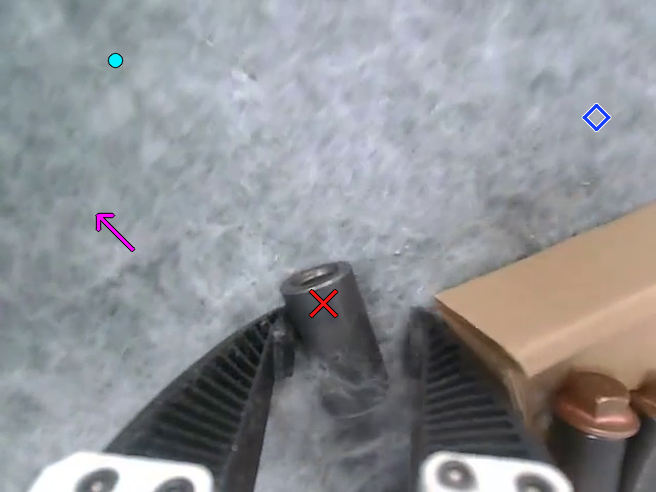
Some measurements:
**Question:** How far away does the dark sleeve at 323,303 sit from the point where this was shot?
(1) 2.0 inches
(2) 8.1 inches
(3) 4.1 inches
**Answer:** 3

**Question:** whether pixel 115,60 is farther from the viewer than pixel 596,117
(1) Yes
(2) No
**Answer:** 2

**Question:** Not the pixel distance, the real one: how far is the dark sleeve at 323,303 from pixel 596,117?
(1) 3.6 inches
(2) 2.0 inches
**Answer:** 1

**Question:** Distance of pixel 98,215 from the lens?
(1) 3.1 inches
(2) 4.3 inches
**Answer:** 2

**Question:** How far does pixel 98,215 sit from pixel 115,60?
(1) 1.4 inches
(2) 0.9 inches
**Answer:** 1

